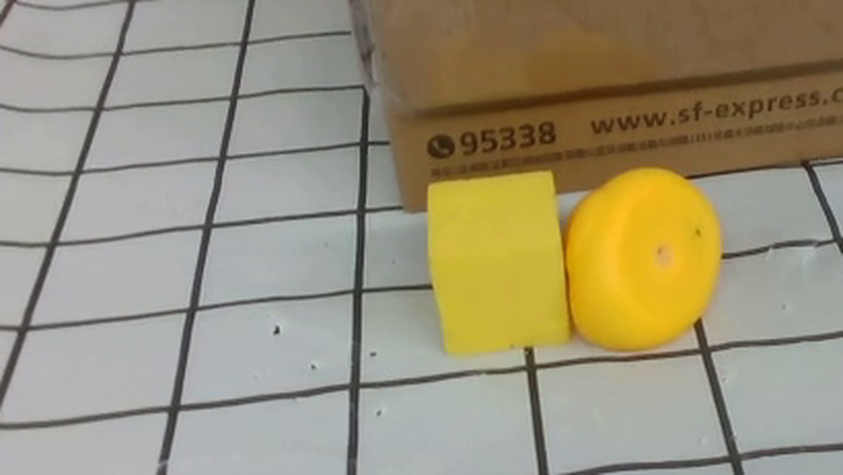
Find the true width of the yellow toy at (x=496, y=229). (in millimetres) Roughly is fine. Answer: About 35 mm.
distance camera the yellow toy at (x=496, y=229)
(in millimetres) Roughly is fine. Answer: 331 mm, roughly.
